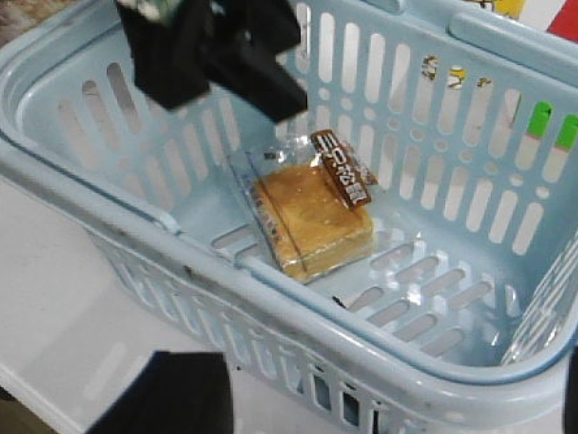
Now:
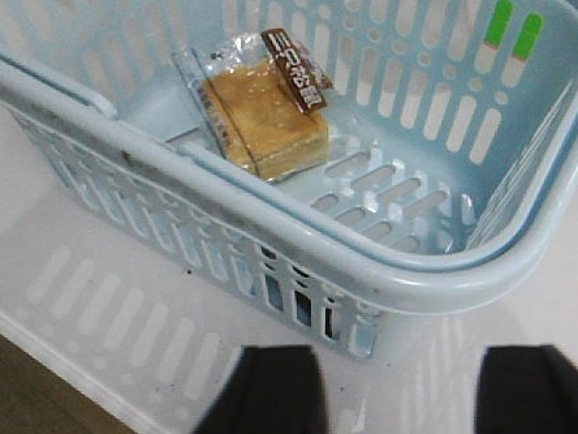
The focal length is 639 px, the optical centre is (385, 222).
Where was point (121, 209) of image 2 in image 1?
[176, 307]
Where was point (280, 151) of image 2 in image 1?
[326, 247]
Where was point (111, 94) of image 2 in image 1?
[169, 198]
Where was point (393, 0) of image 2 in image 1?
[435, 103]
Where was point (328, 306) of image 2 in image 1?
[376, 409]
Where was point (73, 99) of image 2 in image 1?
[140, 217]
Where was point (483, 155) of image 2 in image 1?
[526, 247]
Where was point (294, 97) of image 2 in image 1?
[340, 194]
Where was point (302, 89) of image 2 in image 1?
[348, 186]
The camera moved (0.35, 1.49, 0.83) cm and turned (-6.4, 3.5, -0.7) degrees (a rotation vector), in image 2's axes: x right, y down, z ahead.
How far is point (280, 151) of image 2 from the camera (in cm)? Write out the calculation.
In image 1: (326, 247)
Lens distortion: small
Corrected for the turn = (326, 247) rotated by (6.4, -3.5, 0.7) degrees = (286, 174)
Shift in y = 174 − 151 = 23 px
Pixels from centre = 174 − 222 = -48 px
Depth = (focal length × move down − pixels from centre × move ahead) ÷ shift = (639 × 1.49 − (-48) × 0.83) ÷ 23 = (952.11 − (-39.84)) ÷ 23 = 991.95 ÷ 23 = 43.1 cm
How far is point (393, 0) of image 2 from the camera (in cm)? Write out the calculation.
In image 1: (435, 103)
Lens distortion: small
Corrected for the turn = (435, 103) rotated by (6.4, -3.5, 0.7) degrees = (399, 28)
Shift in y = 28 − 0 = 28 px
Pixels from centre = 28 − 222 = -194 px
Depth = (focal length × move down − pixels from centre × move ahead) ÷ shift = (639 × 1.49 − (-194) × 0.83) ÷ 28 = (952.11 − (-161.02)) ÷ 28 = 1113.13 ÷ 28 = 39.8 cm
